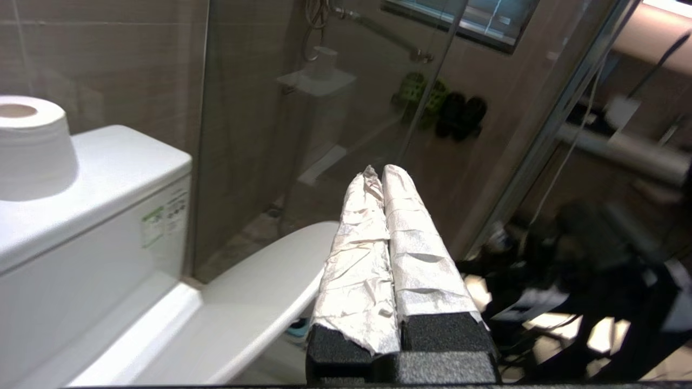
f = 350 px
Guess how far the surface at 524,195 is from the lens. (in inches)
Answer:
50.3 inches
Based on this photo, what's the distance between the surface at 184,297 and the surface at 524,195? (in inches)
Answer:
45.2 inches
Depth reading at the surface at 184,297? (in inches)
Answer:
26.8 inches
